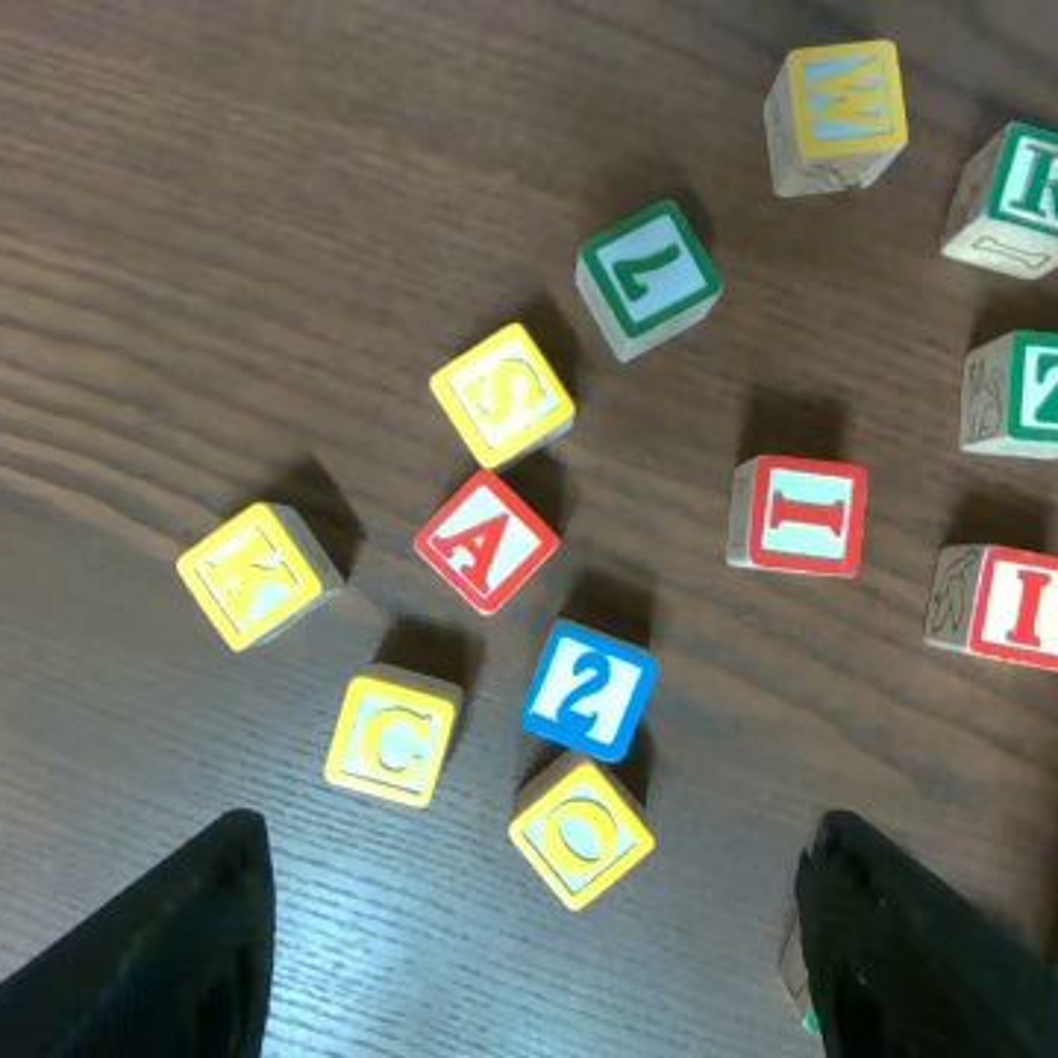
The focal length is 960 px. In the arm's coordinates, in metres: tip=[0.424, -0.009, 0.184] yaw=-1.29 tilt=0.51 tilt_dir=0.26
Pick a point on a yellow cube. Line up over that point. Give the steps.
Yellow cube: pixel (577, 827)
Where the gripper would land: (518, 678)
Gap right in the image ≈ 0.015 m
Gap up in the image ≈ -0.037 m
Image right, in the arm's axes = (cos(yaw), sin(yaw)) = (cos(-1.29), sin(-1.29)) = (0.277, -0.961)
Image up, in the arm's axes = (-sin(yaw), cos(yaw)) = (0.961, 0.277)
Move = gap right × image right + gap up × image up = 0.015 × (0.277, -0.961) + (-0.037) × (0.961, 0.277) = (-0.031, -0.025) m
Goal = tip + move = (0.424, -0.009) + (-0.031, -0.025) = (0.393, -0.034) m
Distance to move = √((-0.031)² + (-0.025)²) = 0.040 m
Lined up already (within 0.02 m)? 0.040 ≥ 0.02, so no
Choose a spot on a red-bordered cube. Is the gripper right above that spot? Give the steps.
Red-bordered cube: pixel (486, 542)
Where the gripper would land: (518, 678)
Gap right in the image ≈ -0.009 m
Gap up in the image ≈ 0.039 m
Image right, in the arm's axes = (cos(yaw), sin(yaw)) = (cos(-1.29), sin(-1.29)) = (0.277, -0.961)
Image up, in the arm's axes = (-sin(yaw), cos(yaw)) = (0.961, 0.277)
Move = gap right × image right + gap up × image up = -0.009 × (0.277, -0.961) + 0.039 × (0.961, 0.277) = (0.035, 0.019) m
Goal = tip + move = (0.424, -0.009) + (0.035, 0.019) = (0.459, 0.010) m
Distance to move = √(0.035² + 0.019²) = 0.040 m
Lined up (within 0.02 m)? 0.040 ≥ 0.02, so no
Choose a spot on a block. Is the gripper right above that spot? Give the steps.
Block: pixel (1035, 177)
Where the gripper would land: (518, 678)
Gap right in the image ≈ 0.139 m
Gap up in the image ≈ 0.140 m
Image right, in the arm's axes = (cos(yaw), sin(yaw)) = (cos(-1.29), sin(-1.29)) = (0.277, -0.961)
Image up, in the arm's axes = (-sin(yaw), cos(yaw)) = (0.961, 0.277)
Move = gap right × image right + gap up × image up = 0.139 × (0.277, -0.961) + 0.140 × (0.961, 0.277) = (0.173, -0.095) m
Goal = tip + move = (0.424, -0.009) + (0.173, -0.095) = (0.597, -0.104) m
Distance to move = √(0.173² + (-0.095)²) = 0.197 m
Lined up (within 0.02 m)? 0.197 ≥ 0.02, so no
